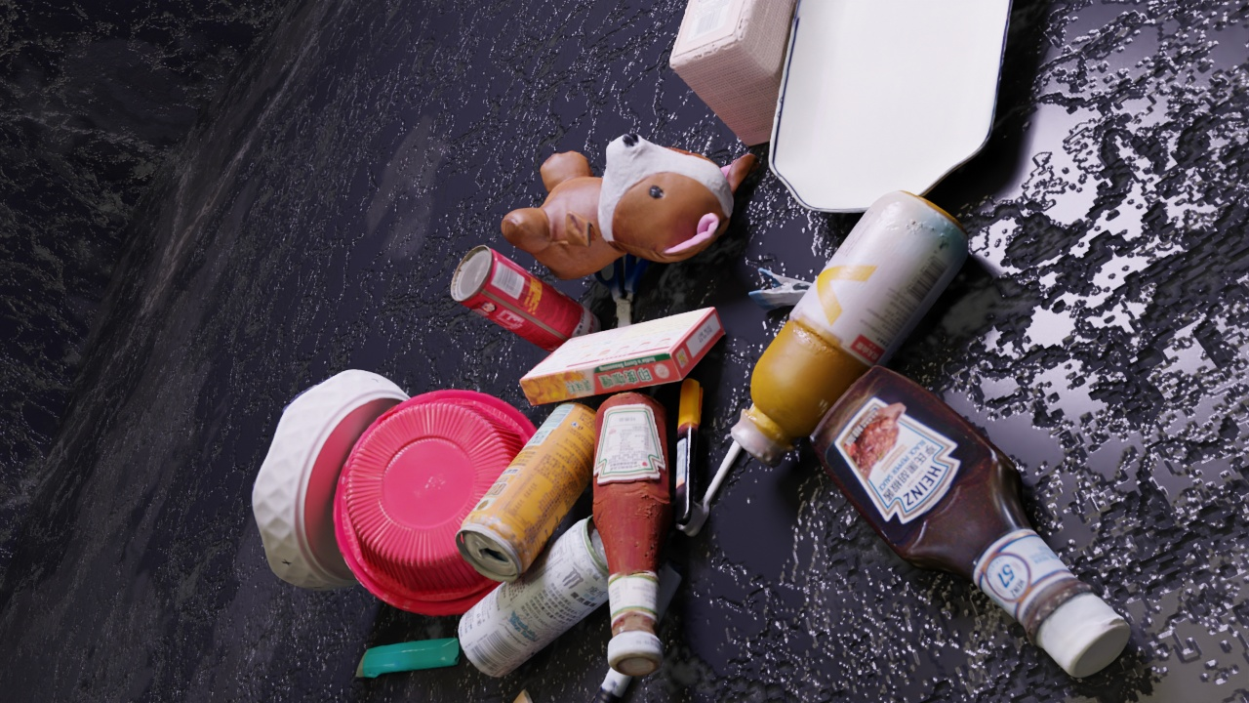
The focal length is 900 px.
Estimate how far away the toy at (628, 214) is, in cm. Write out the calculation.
Endpoints: (503, 218), (745, 177)
True size ≈ 20.6 cm
Size in pixels = sqrt((745 - 503)^2 + (218 - 177)^2) = 245 px
Distance from the camera = focal length * true size / size in pixels = 900 * 20.6 / 245 = 75.7 cm
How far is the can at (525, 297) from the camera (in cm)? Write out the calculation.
Endpoints: (465, 254), (595, 332)
True size ≈ 13.3 cm
Size in pixels = sqrt((595 - 465)^2 + (332 - 254)^2) = 152 px
Distance from the camera = focal length * true size / size in pixels = 900 * 13.3 / 152 = 78.8 cm
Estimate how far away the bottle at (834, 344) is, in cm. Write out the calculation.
Endpoints: (939, 206), (749, 453)
True size ≈ 19.8 cm
Size in pixels = sqrt((939 - 749)^2 + (453 - 206)^2) = 312 px
Distance from the camera = focal length * true size / size in pixels = 900 * 19.8 / 312 = 57.1 cm
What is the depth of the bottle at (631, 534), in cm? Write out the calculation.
Endpoints: (631, 391), (631, 677)
True size ≈ 19.8 cm
Size in pixels = 677 - 391 = 286 px
Distance from the camera = focal length * true size / size in pixels = 900 * 19.8 / 286 = 62.3 cm
